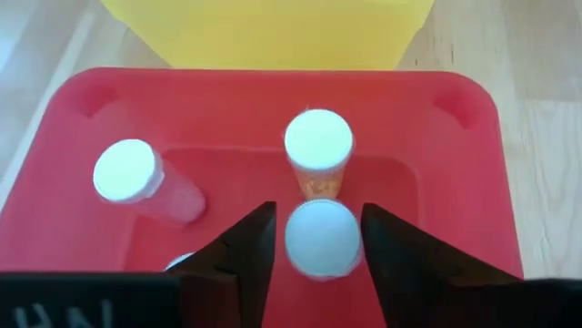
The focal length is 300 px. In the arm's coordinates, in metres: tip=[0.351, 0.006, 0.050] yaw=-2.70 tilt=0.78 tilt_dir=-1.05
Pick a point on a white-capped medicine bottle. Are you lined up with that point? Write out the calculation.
White-capped medicine bottle: pixel (317, 239)
Going straight down, the gripper lands at: (320, 218)
Error right in the image ≈ -0.001 m
Error up in the image ≈ -0.009 m
Image right, in the arm's axes = (cos(yaw), sin(yaw)) = (cos(-2.70), sin(-2.70)) = (-0.904, -0.427)
Image up, in the arm's axes = (-sin(yaw), cos(yaw)) = (0.427, -0.904)
Move = error right × image right + error up × image up = -0.001 × (-0.904, -0.427) + (-0.009) × (0.427, -0.904) = (-0.003, 0.009) m
New position = tip + move = (0.351, 0.006) + (-0.003, 0.009) = (0.348, 0.015) m
Length of the move = √((-0.003)² + 0.009²) = 0.009 m
Lined up (within 0.02 m)? 0.009 < 0.02, so yes
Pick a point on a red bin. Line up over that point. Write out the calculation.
Red bin: pixel (455, 173)
Going straight down, the gripper lands at: (320, 218)
Error right in the image ≈ 0.061 m
Error up in the image ≈ 0.023 m
Image right, in the arm's axes = (cos(yaw), sin(yaw)) = (cos(-2.70), sin(-2.70)) = (-0.904, -0.427)
Image up, in the arm's axes = (-sin(yaw), cos(yaw)) = (0.427, -0.904)
Move = error right × image right + error up × image up = 0.061 × (-0.904, -0.427) + 0.023 × (0.427, -0.904) = (-0.045, -0.047) m
New position = tip + move = (0.351, 0.006) + (-0.045, -0.047) = (0.306, -0.041) m
Length of the move = √((-0.045)² + (-0.047)²) = 0.065 m
Lined up to begin with (within 0.02 m)? 0.065 ≥ 0.02, so no
